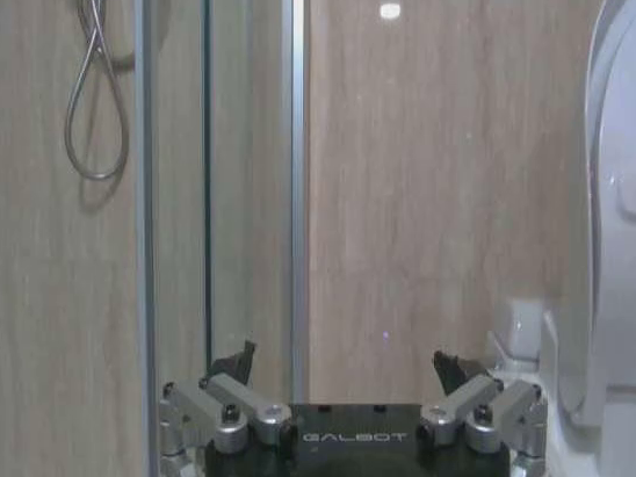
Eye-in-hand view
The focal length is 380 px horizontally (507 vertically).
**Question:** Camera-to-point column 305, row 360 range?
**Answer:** about 0.777 m

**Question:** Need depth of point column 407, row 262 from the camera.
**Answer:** about 0.761 m

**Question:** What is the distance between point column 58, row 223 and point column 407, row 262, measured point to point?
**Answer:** about 0.840 m

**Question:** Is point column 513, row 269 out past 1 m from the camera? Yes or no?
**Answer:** no

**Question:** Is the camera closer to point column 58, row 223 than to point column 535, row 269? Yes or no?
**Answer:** no

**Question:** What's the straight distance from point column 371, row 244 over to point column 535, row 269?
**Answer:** about 0.323 m

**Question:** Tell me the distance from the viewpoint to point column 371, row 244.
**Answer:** about 0.774 m

